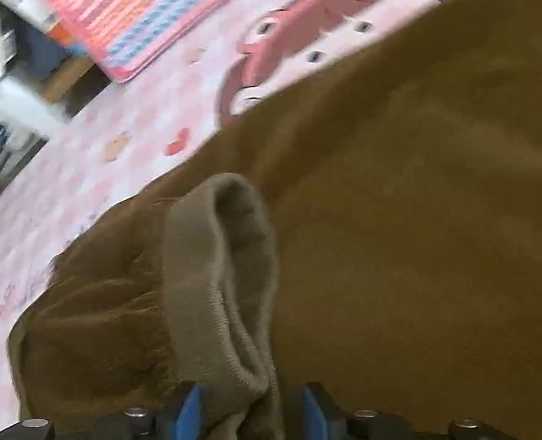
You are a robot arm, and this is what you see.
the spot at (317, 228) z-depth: 198mm.
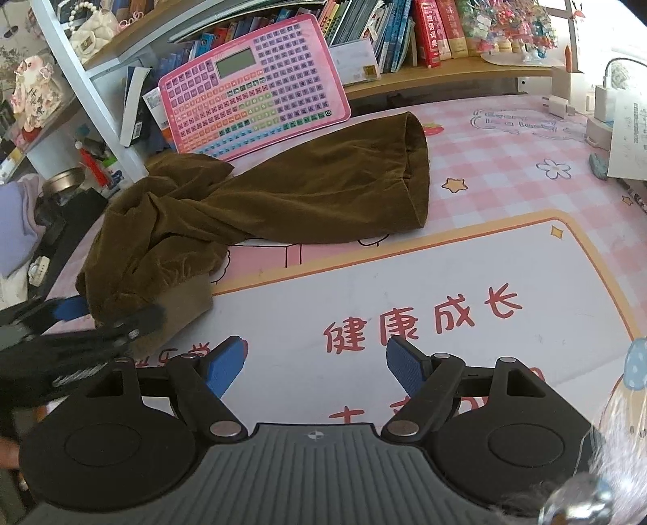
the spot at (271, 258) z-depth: 278mm.
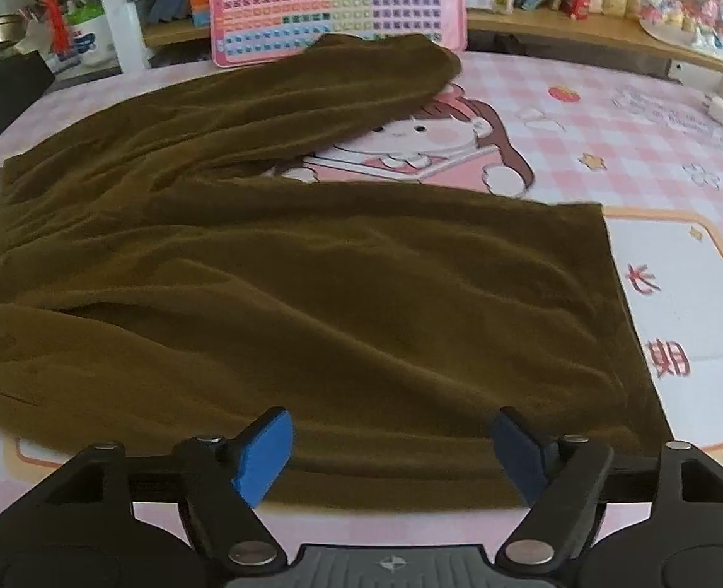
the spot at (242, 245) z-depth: 292mm.
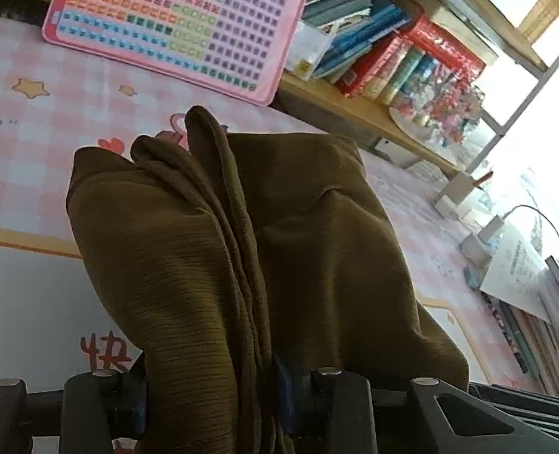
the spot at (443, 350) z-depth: 163mm.
